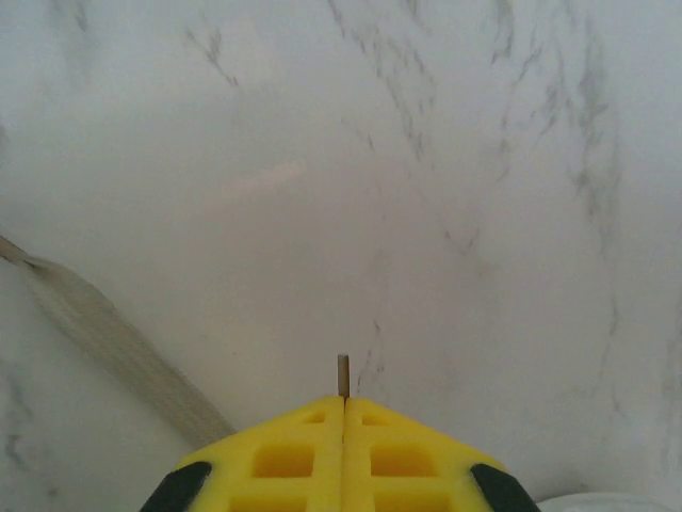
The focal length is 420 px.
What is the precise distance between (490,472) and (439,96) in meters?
0.11

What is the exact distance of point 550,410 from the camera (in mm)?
167

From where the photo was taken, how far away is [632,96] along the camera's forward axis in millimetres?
185

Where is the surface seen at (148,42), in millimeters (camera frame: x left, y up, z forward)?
(41, 46, 89)

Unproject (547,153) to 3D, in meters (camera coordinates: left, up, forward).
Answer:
(-0.078, 0.040, 0.158)

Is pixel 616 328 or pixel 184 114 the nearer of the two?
pixel 184 114

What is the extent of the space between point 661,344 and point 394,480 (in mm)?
216

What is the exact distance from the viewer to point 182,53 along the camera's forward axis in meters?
0.09

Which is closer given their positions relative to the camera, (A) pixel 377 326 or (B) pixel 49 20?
(B) pixel 49 20

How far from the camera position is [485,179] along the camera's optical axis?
0.14 m

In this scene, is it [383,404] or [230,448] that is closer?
[230,448]

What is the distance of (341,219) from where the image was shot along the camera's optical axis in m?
0.12

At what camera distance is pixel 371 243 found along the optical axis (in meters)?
0.12

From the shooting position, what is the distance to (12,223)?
3.11 inches

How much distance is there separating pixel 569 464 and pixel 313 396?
0.431 ft

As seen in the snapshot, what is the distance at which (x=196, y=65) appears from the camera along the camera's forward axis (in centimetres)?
9.4

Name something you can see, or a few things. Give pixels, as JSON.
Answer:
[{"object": "flat lace strip", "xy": [107, 331]}]

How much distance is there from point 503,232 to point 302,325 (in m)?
0.08
